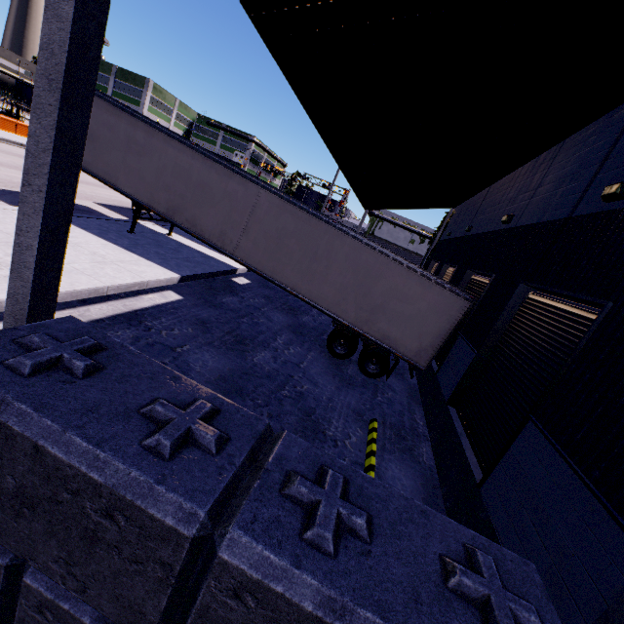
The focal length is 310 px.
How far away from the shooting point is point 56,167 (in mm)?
2490

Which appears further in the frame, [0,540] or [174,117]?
[174,117]

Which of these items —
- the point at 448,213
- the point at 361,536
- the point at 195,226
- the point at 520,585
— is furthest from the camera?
the point at 448,213

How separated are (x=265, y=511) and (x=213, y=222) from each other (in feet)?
35.0

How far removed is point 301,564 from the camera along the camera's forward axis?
1.48m

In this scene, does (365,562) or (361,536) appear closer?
(365,562)

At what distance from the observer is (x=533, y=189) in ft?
30.1

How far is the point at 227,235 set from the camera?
35.8 feet

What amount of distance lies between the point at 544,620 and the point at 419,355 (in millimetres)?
8728

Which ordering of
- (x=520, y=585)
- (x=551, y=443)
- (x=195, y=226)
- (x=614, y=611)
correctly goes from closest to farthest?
(x=520, y=585)
(x=614, y=611)
(x=551, y=443)
(x=195, y=226)

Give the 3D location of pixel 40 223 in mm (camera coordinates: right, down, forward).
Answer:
(-2242, -729, 2576)

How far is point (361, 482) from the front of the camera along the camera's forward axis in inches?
83.9

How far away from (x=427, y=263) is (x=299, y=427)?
1968 centimetres

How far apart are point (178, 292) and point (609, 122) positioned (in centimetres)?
1155

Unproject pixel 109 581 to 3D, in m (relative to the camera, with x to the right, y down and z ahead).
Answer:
(-1.08, 1.44, 1.67)

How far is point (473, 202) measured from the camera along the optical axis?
56.0 ft

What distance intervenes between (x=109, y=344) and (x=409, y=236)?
71.9 meters

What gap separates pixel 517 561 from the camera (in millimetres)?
2033

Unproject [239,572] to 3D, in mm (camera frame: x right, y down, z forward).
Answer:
(-335, 1204, 1440)

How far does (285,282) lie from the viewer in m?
10.7

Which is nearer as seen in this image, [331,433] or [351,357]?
[331,433]

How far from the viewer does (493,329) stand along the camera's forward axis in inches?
293

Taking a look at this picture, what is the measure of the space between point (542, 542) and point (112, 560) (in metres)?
4.49
